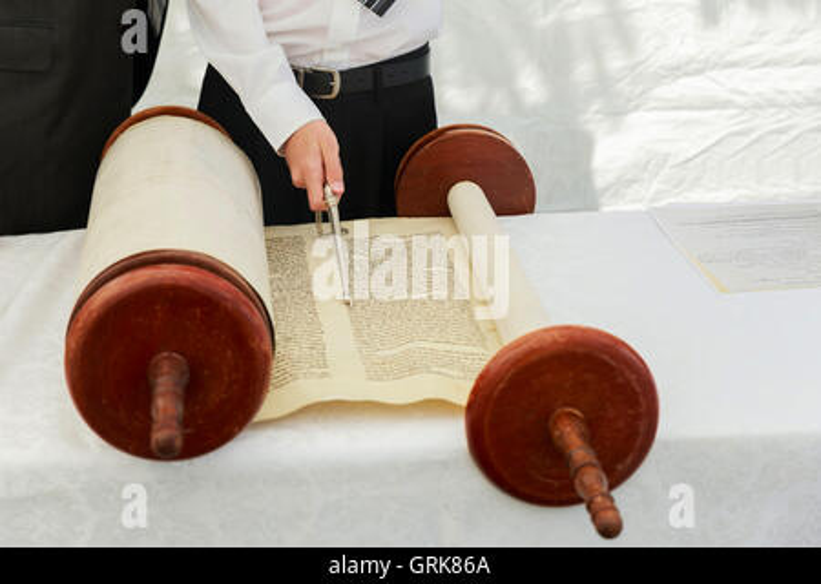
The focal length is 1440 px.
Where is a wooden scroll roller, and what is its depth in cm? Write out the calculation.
Pixel: (539, 371)
Opposite edges: (444, 130), (612, 535)
Apparent size = √((612 - 444)² + (535 - 130)²) = 438 px
Physical size ≈ 51.6 cm
Depth = focal length · physical size / apparent size = 1440 · 51.6 / 438 = 169.6 cm
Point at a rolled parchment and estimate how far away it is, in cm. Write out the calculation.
Pixel: (489, 265)
Opposite edges: (458, 183), (526, 333)
Apparent size = √((526 - 458)² + (333 - 183)²) = 165 px
Physical size ≈ 22.8 cm
Depth = focal length · physical size / apparent size = 1440 · 22.8 / 165 = 199.0 cm
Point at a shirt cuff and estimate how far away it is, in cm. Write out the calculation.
Pixel: (283, 114)
Opposite edges: (259, 128), (309, 97)
Apparent size = √((309 - 259)² + (128 - 97)²) = 59 px
Physical size ≈ 8.5 cm
Depth = focal length · physical size / apparent size = 1440 · 8.5 / 59 = 207.5 cm
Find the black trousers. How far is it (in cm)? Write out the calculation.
Pixel: (356, 137)
Opposite edges: (239, 146), (435, 128)
Apparent size = √((435 - 239)² + (146 - 128)²) = 197 px
Physical size ≈ 33.5 cm
Depth = focal length · physical size / apparent size = 1440 · 33.5 / 197 = 244.9 cm
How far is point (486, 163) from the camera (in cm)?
232.8
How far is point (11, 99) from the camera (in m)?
2.36
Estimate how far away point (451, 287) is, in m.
2.05
